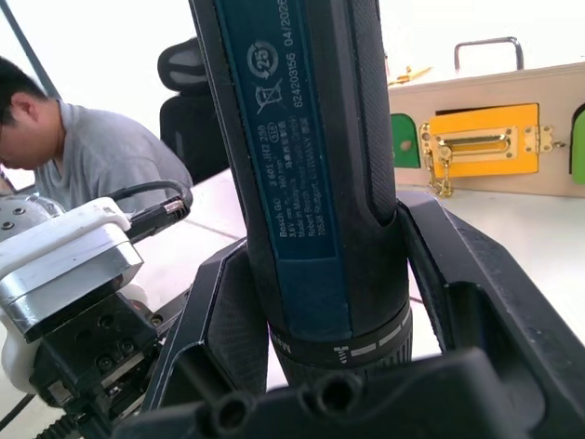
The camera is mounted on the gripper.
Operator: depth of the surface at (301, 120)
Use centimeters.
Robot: 6.2 centimeters
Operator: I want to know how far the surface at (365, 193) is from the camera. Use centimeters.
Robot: 6.9 centimeters
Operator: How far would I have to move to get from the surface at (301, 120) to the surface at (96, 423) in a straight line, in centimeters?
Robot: 12.8 centimeters
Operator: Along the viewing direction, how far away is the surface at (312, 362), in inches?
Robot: 3.2 inches
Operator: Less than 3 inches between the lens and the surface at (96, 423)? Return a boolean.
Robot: false
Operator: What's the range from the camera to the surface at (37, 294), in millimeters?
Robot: 108 millimeters
